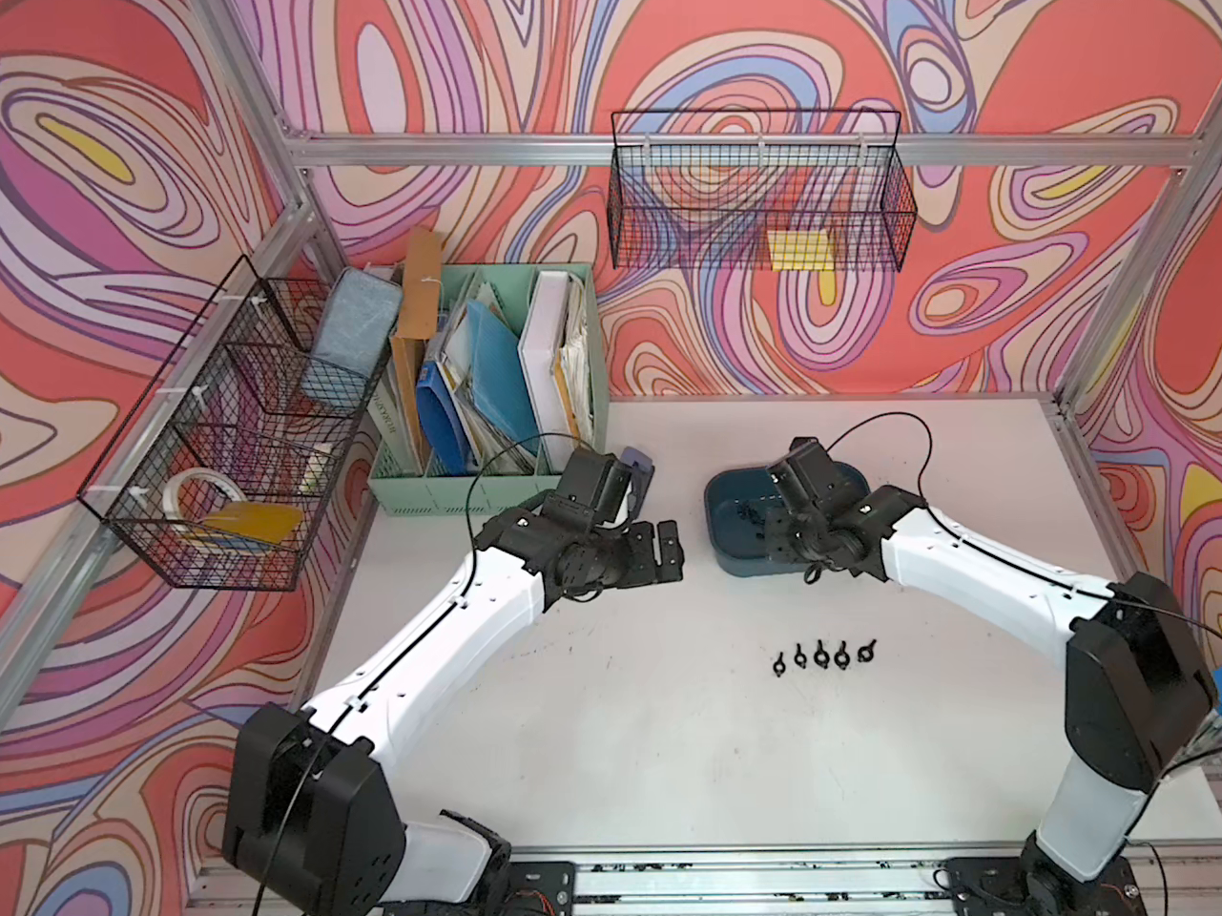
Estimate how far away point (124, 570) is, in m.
0.679
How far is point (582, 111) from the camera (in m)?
0.900
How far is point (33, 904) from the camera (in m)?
0.581
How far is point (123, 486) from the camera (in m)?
0.629
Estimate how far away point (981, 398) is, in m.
1.275
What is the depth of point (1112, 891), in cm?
75.0
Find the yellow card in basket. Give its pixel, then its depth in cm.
(267, 523), 68.8 cm
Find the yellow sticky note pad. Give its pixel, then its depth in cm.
(793, 255), 84.4 cm
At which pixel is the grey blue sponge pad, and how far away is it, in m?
(365, 307), 0.822 m
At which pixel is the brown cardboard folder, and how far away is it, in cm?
(420, 295), 89.9 cm
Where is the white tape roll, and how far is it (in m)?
(237, 494), 0.746 m
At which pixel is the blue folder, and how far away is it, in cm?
(504, 402), 97.9 cm
